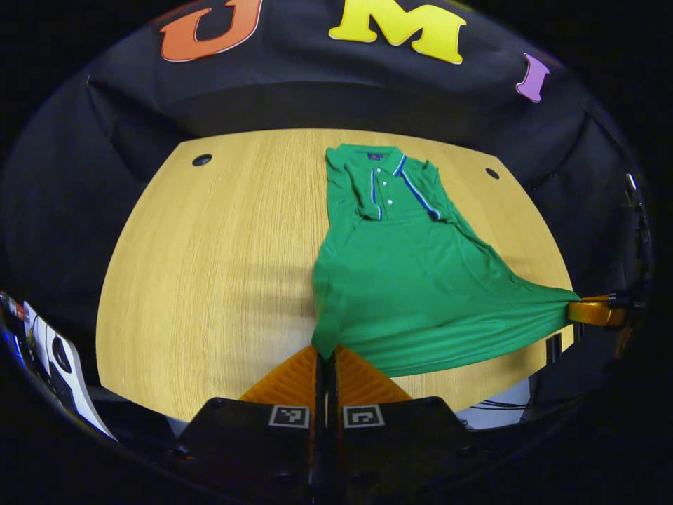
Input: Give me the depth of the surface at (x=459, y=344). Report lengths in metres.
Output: That's 0.251 metres.
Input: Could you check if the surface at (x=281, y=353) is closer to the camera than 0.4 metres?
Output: yes
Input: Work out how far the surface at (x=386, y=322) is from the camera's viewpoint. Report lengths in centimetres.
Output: Its depth is about 27.0 centimetres.
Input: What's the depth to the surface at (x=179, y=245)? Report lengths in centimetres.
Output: It's roughly 32.1 centimetres from the lens.
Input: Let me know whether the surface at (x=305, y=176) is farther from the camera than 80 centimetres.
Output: no
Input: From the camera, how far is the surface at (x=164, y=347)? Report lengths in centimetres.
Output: Depth: 22.6 centimetres.
